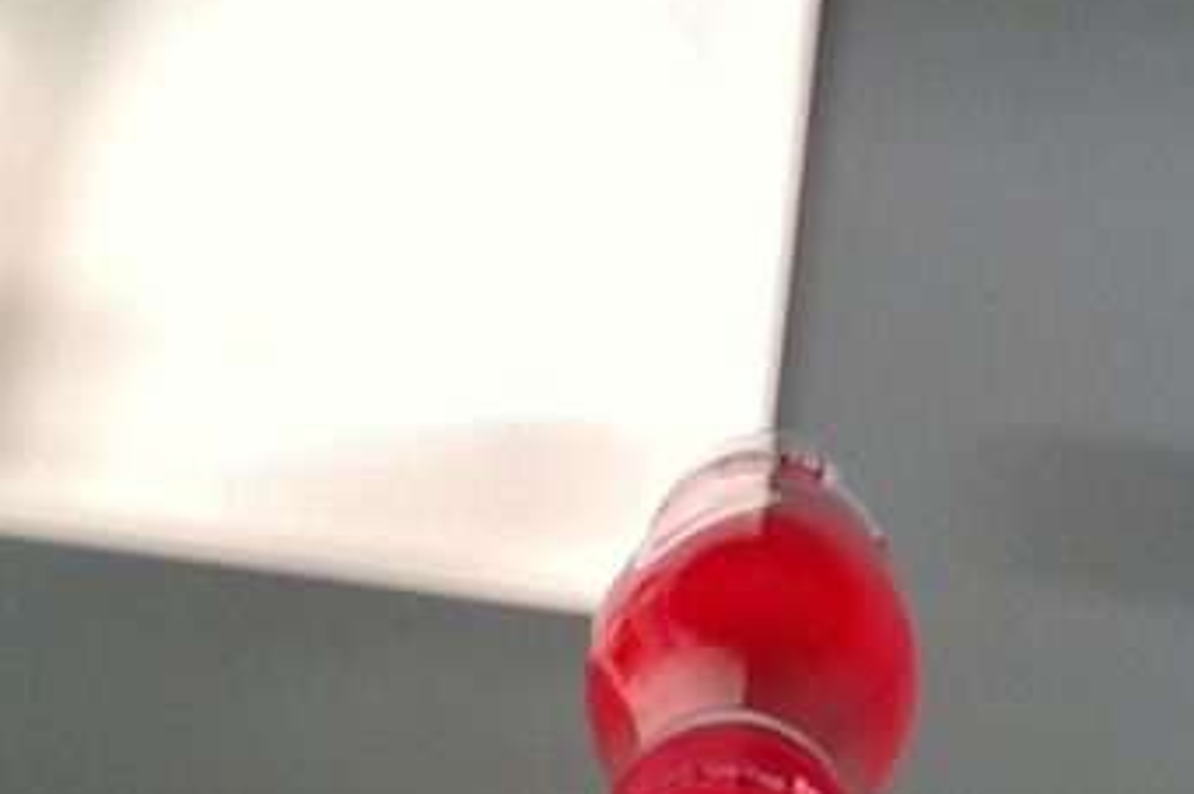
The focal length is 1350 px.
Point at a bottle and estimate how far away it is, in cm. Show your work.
Pixel: (754, 634)
Edge pixels: (593, 731), (905, 731)
Size in the image = 905 − 593 = 312 px
True size ≈ 4.5 cm
Distance from the camera = focal length × true size ÷ size in the image = 1350 × 4.5 ÷ 312 = 19.5 cm
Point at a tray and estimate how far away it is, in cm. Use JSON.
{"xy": [365, 232], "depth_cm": 45.6}
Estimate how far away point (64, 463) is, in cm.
48.2
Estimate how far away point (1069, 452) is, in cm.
46.4
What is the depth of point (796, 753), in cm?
14.1
